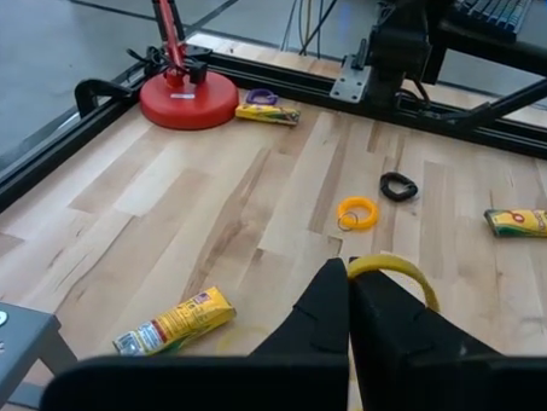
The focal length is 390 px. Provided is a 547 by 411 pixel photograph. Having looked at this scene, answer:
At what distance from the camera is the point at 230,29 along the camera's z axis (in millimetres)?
3145

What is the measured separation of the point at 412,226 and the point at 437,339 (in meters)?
0.428

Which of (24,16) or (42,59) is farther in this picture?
(24,16)

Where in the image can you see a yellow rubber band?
[397,277]

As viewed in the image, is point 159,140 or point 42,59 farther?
point 42,59

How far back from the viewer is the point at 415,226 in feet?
1.520

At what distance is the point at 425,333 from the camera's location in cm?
6.3

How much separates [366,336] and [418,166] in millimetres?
518

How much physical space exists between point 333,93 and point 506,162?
296mm

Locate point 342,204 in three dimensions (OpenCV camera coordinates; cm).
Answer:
(8.6, -0.1, 47.8)

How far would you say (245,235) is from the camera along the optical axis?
1.447ft

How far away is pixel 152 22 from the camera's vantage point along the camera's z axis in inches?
123.34

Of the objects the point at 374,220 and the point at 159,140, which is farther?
the point at 159,140

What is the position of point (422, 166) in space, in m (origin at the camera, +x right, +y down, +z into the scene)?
(0.217, -0.057, 0.553)

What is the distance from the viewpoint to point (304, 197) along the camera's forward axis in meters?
0.490

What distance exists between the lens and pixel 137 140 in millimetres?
555

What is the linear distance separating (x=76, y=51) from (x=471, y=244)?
2.933 meters

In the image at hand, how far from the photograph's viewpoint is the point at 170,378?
36 mm
